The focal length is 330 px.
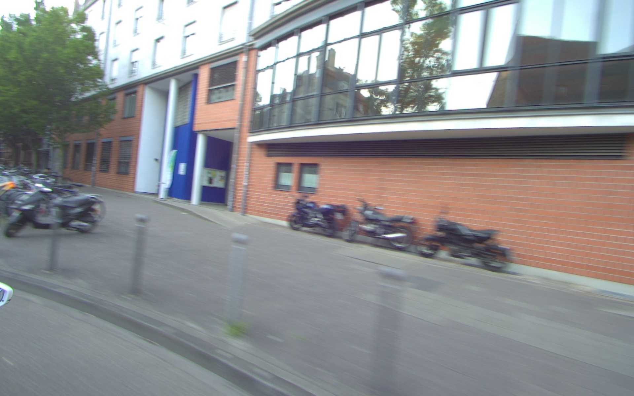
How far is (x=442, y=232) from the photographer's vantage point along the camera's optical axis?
25.0ft

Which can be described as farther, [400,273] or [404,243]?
[404,243]

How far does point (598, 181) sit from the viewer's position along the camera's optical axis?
670 cm

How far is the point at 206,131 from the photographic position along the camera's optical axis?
1620 cm

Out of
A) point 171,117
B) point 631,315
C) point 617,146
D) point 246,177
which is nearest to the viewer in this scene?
point 631,315

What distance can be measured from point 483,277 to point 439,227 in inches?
59.2

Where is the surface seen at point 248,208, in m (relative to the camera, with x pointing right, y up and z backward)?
(-2.94, -0.08, -13.72)

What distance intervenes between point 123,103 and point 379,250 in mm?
22766

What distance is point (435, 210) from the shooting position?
28.8 feet

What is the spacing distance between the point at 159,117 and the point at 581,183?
2282cm

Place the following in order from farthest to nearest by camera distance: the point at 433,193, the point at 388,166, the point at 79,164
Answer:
1. the point at 79,164
2. the point at 388,166
3. the point at 433,193

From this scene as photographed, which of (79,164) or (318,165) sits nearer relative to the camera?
(318,165)

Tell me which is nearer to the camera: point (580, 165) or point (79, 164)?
point (580, 165)

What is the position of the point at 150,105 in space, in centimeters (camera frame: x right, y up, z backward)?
(-1106, 646, -2146)

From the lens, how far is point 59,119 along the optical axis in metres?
18.9

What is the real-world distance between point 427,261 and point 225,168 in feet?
47.7

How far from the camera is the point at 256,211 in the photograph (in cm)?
1335

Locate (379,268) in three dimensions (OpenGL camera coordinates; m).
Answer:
(1.23, -1.20, -6.60)

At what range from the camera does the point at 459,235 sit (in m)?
7.43

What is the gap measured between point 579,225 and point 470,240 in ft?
7.10

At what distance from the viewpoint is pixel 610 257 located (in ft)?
21.5

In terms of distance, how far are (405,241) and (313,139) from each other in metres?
4.45

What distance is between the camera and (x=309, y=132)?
1052cm
